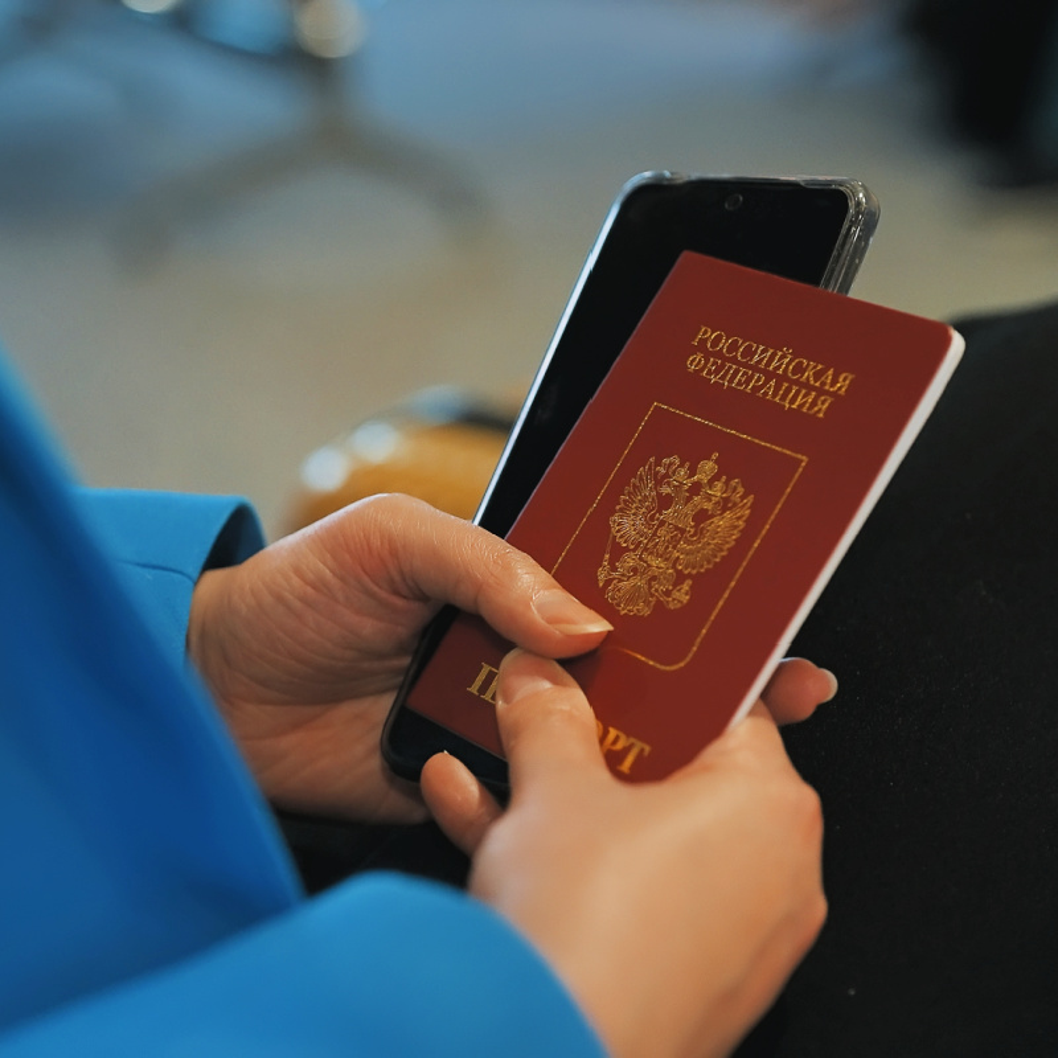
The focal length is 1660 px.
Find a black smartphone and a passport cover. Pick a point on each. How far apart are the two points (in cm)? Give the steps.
Black smartphone: pixel (599, 336), depth ≈ 41.4 cm
Passport cover: pixel (709, 503), depth ≈ 35.9 cm
Offset across the image ≈ 4.7 cm
Depth offset = 41.4 - 35.9 = 5.5 cm
Distance = √(offset across the image² + depth offset²) = √(4.7² + 5.5²) = 7.2 cm
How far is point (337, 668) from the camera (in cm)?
42.2
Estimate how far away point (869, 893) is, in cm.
36.9
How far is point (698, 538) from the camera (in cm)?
35.6
